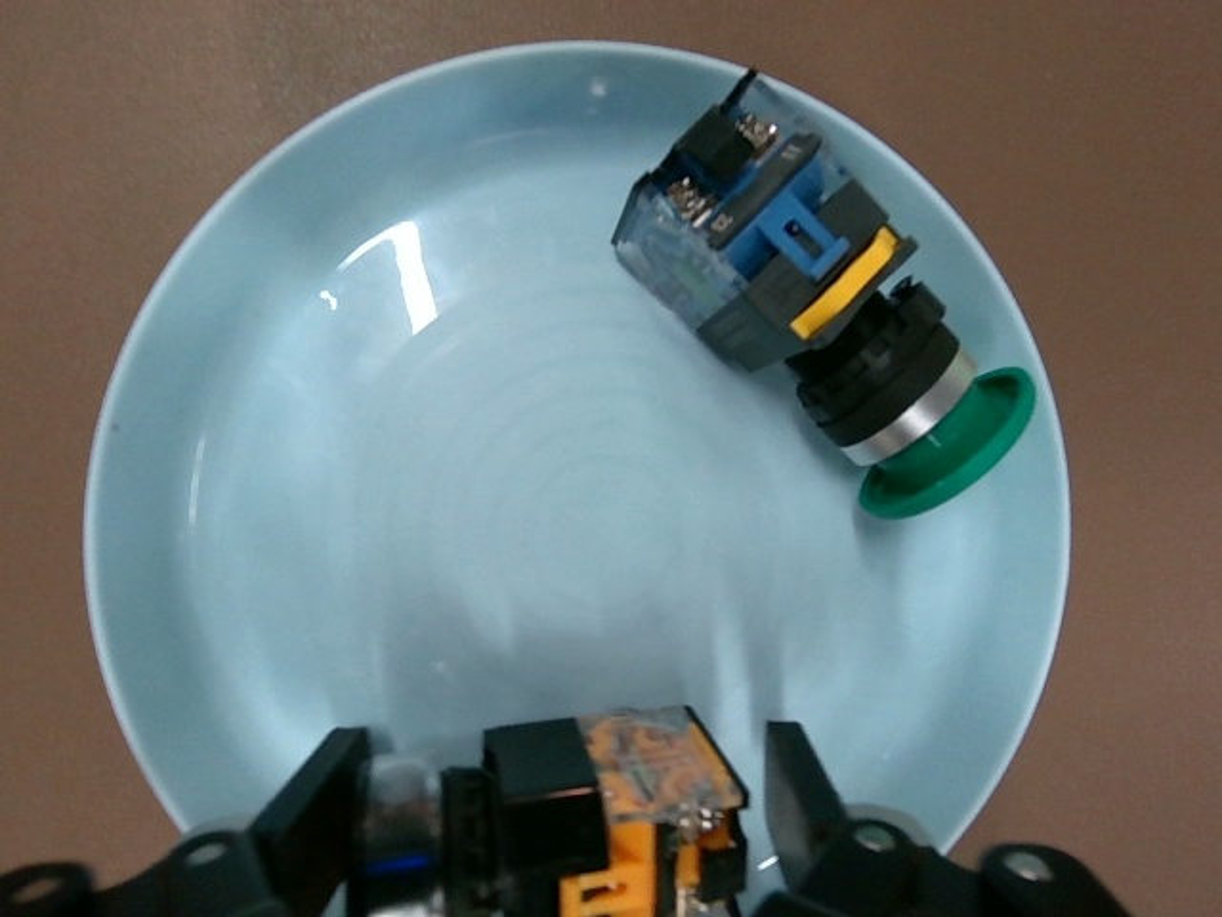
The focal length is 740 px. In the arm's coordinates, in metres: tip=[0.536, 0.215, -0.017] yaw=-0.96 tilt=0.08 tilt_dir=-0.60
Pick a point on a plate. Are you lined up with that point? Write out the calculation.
Plate: pixel (430, 488)
Where the gripper would land: (570, 746)
Error right in the image ~ -0.027 m
Error up in the image ~ 0.059 m
Image right, in the arm's axes = (cos(yaw), sin(yaw)) = (cos(-0.96), sin(-0.96)) = (0.574, -0.819)
Image up, in the arm's axes = (-sin(yaw), cos(yaw)) = (0.819, 0.574)
Move = error right * image right + error up * image up = -0.027 * (0.574, -0.819) + 0.059 * (0.819, 0.574) = (0.033, 0.056) m
New position = tip + move = (0.536, 0.215) + (0.033, 0.056) = (0.569, 0.271) m
Distance to move = sqrt(0.033**2 + 0.056**2) = 0.065 m
Lined up (within 0.02 m)? 0.065 >= 0.02, so no
